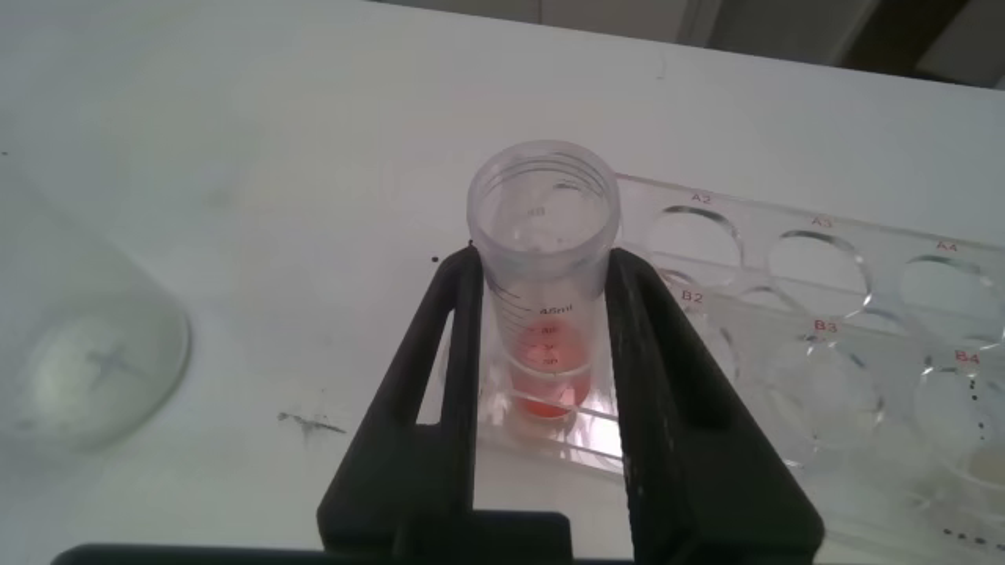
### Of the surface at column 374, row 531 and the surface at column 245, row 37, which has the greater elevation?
It's the surface at column 374, row 531.

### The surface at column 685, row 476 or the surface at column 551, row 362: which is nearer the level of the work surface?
The surface at column 551, row 362 is lower.

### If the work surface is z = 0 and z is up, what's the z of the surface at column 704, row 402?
It's 11.5 centimetres up.

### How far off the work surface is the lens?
It's 20.0 centimetres up.

